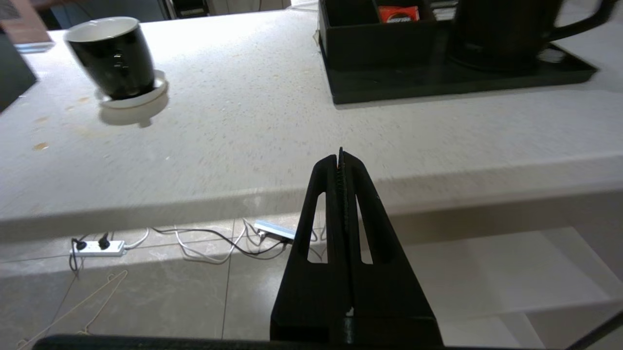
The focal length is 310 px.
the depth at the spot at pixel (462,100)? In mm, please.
About 372 mm.
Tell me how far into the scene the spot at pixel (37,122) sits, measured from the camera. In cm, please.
That's 39.9 cm.
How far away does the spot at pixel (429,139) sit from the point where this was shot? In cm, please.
Around 32.6 cm.
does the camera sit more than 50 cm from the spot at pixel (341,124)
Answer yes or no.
no
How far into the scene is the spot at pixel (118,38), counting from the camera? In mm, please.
Approximately 374 mm.
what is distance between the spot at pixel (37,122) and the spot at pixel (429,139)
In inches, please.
18.8 in or so.
